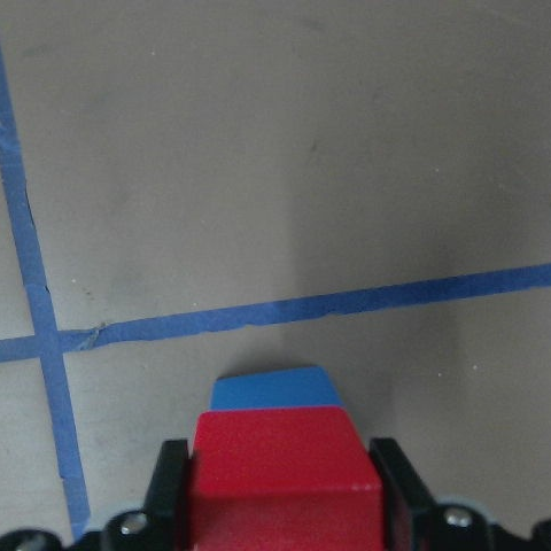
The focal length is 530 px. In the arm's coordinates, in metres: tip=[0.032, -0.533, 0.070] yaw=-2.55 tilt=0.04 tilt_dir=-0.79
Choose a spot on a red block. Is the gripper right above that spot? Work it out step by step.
Red block: at (286, 479)
Spot straight below the gripper: (278, 467)
Offset right in the image ≈ 0.001 m
Offset up in the image ≈ 0.007 m (measured parallel to the ground, though from here the point appears below the landing spot)
Image right, in the arm's axes = (cos(yaw), sin(yaw)) = (cos(-2.55), sin(-2.55)) = (-0.830, -0.558)
Image up, in the arm's axes = (-sin(yaw), cos(yaw)) = (0.558, -0.830)
Move = offset right × image right + offset up × image up = 0.001 × (-0.830, -0.558) + 0.007 × (0.558, -0.830) = (0.003, -0.006) m
New position = tip + move = (0.032, -0.533) + (0.003, -0.006) = (0.035, -0.539) m
Distance to move = √(0.003² + (-0.006)²) = 0.007 m
Lined up (within 0.02 m)? 0.007 < 0.02, so yes
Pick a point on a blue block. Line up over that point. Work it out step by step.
Blue block: at (301, 387)
Spot straight below the gripper: (278, 467)
Offset right in the image ≈ 0.013 m
Offset up in the image ≈ 0.009 m
Image right, in the arm's axes = (cos(yaw), sin(yaw)) = (cos(-2.55), sin(-2.55)) = (-0.830, -0.558)
Image up, in the arm's axes = (-sin(yaw), cos(yaw)) = (0.558, -0.830)
Move = offset right × image right + offset up × image up = 0.013 × (-0.830, -0.558) + 0.009 × (0.558, -0.830) = (-0.006, -0.015) m
New position = tip + move = (0.032, -0.533) + (-0.006, -0.015) = (0.026, -0.548) m
Distance to move = √((-0.006)² + (-0.015)²) = 0.016 m
Already lined up (within 0.02 m)? 0.016 < 0.02, so yes
